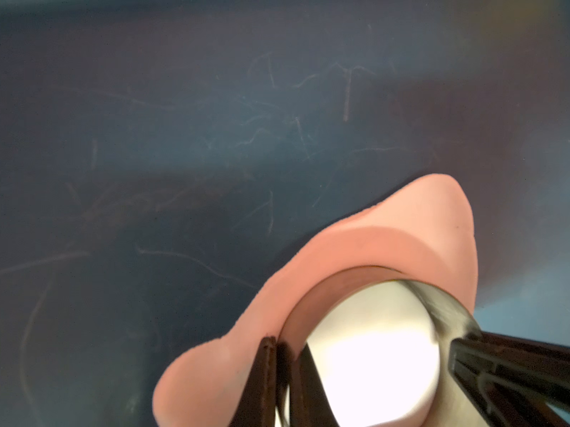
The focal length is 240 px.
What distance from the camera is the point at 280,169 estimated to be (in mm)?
93

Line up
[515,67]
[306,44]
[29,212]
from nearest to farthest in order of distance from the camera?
[29,212]
[306,44]
[515,67]

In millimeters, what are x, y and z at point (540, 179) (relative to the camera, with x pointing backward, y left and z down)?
(-134, -143, -18)

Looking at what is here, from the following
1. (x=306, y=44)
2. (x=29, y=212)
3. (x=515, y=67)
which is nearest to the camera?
(x=29, y=212)

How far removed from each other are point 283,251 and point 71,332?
0.241 ft

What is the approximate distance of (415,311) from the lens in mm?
106

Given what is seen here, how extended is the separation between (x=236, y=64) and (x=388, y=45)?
0.224ft

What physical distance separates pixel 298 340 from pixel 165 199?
0.07 m

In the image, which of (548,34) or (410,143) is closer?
(410,143)

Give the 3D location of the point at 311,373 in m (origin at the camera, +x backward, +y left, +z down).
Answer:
(-0.074, -0.008, 0.046)

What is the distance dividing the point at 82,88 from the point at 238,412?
3.99 inches

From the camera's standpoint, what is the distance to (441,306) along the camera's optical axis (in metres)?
0.10

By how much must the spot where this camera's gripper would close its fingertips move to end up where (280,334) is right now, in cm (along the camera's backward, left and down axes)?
(0.3, 0.1, -0.6)

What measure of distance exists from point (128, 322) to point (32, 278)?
0.03 m

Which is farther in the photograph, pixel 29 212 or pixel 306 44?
pixel 306 44

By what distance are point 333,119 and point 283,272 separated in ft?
0.20

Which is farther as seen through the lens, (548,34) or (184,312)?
(548,34)

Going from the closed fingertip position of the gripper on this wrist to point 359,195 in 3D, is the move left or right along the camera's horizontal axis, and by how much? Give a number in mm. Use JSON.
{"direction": "right", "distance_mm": 32}

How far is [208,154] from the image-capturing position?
86mm

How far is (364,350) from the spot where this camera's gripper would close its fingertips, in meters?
0.04

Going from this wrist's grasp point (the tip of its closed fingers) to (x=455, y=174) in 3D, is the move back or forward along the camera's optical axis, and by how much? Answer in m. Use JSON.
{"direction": "forward", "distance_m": 0.022}

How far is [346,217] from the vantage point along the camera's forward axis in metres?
0.10

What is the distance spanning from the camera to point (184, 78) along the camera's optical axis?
83 millimetres

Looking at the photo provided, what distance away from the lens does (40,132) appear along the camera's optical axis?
7.3 cm

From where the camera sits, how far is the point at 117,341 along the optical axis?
79 mm

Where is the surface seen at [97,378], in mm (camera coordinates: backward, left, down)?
(-78, 61, 51)

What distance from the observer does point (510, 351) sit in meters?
0.09
